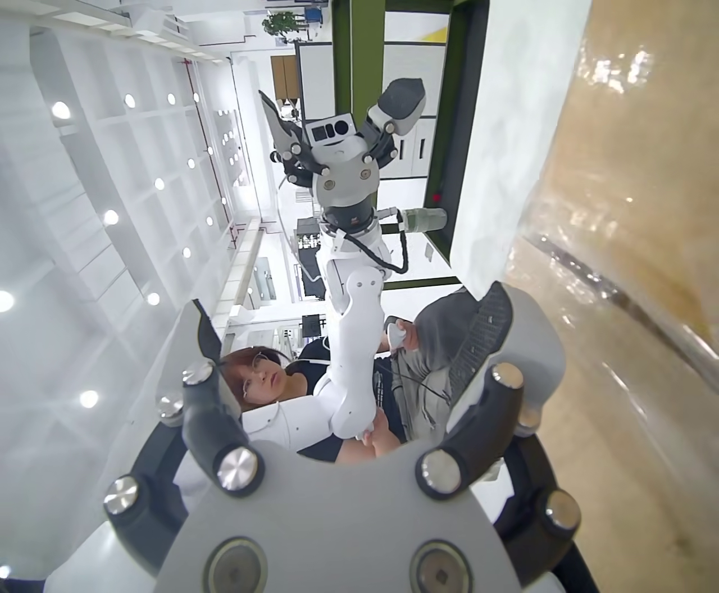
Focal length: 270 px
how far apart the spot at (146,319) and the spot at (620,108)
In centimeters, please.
594.5 cm
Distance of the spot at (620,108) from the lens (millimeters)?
79 mm
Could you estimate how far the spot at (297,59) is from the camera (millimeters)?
1206 mm
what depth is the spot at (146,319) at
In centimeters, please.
468.5 cm
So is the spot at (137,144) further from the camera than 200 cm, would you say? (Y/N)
Y
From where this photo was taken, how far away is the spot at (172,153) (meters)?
5.138 m
